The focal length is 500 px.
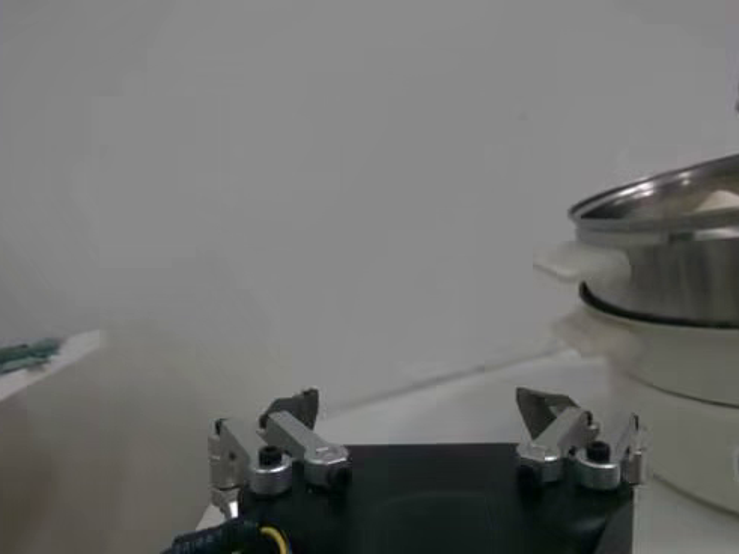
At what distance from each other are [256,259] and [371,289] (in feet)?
0.525

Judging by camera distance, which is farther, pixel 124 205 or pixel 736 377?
pixel 124 205

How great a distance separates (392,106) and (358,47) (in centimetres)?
8.2

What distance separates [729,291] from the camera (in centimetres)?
28.0

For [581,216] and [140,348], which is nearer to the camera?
[581,216]

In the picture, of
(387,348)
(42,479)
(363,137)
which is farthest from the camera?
(42,479)

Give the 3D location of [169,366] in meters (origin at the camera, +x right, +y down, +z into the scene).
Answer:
(-0.282, 0.126, 0.710)

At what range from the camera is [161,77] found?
2.074 feet

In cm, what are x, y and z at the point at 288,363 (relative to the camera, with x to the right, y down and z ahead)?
(-11.4, 12.2, 70.5)

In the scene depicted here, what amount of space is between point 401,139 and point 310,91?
129 millimetres

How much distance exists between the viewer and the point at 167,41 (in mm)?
624

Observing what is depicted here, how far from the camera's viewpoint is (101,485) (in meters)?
0.750

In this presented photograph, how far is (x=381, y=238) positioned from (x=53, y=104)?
0.448 meters

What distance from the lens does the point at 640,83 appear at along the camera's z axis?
62.4 cm

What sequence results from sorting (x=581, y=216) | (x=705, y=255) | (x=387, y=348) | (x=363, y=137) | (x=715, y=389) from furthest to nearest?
(x=387, y=348), (x=363, y=137), (x=581, y=216), (x=715, y=389), (x=705, y=255)

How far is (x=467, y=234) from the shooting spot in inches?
26.21

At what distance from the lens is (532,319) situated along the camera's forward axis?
0.686 meters

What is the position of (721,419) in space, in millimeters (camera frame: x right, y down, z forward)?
(231, 93, 310)

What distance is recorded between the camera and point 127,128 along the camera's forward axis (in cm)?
64.5

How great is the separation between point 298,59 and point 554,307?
0.474 meters

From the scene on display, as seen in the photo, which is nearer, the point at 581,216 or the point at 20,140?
the point at 581,216

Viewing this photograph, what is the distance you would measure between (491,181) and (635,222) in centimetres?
34.9

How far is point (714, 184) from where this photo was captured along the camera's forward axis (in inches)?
18.91
